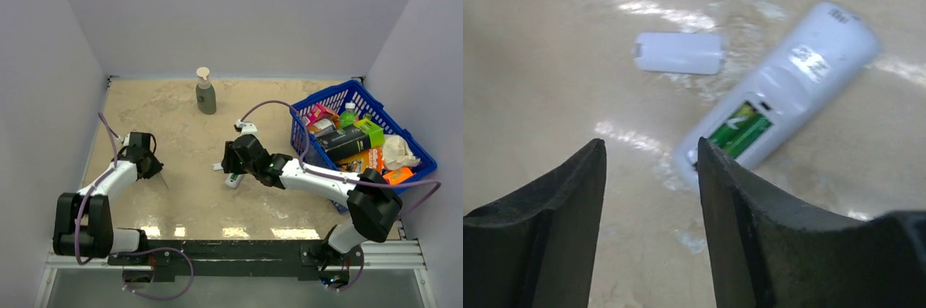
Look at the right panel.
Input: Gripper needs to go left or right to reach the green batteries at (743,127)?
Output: Should be right.
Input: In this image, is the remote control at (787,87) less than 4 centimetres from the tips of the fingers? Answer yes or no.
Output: No.
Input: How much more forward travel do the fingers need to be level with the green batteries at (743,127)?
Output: Approximately 4.4 centimetres.
